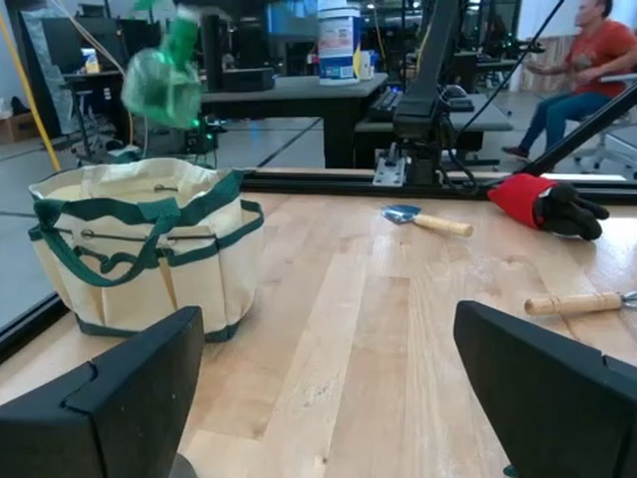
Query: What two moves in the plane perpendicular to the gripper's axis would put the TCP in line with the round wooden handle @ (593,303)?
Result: right: 27.6 centimetres, down: 13.3 centimetres
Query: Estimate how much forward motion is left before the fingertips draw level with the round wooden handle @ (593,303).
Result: 25.9 centimetres
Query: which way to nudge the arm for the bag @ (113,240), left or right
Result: left
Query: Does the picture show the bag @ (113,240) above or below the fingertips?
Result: above
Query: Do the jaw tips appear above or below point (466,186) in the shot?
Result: below
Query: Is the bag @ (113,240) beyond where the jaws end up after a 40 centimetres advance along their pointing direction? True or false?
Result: false
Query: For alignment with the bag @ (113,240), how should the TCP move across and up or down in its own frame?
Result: left: 14.1 centimetres, down: 5.3 centimetres
